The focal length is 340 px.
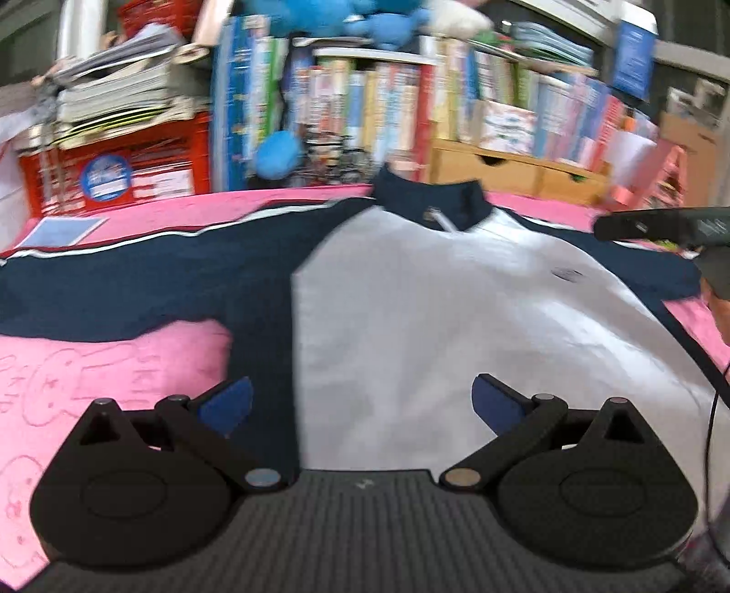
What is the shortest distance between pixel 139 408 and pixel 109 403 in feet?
0.296

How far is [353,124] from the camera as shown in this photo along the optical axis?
0.518 m

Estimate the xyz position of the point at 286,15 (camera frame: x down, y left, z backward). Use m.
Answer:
(-0.430, 0.118, -0.382)

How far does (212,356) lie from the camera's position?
18.0 centimetres

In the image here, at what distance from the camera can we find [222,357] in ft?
0.591

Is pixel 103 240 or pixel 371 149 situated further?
pixel 371 149

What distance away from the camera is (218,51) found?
0.369 m

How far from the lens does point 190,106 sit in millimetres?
388

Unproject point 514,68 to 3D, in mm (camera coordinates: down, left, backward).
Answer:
(-430, -285, -494)

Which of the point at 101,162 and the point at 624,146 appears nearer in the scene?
the point at 101,162

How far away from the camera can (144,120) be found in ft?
1.206

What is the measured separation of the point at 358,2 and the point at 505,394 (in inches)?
23.47

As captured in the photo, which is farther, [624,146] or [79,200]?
[624,146]

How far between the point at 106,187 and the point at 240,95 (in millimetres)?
258

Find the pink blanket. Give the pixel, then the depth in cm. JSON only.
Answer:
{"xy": [114, 365], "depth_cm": 17.1}

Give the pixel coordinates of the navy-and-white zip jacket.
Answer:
[456,310]

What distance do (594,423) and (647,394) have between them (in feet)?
0.401

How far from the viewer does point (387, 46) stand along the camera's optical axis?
1.497 ft

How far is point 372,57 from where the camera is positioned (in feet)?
1.539
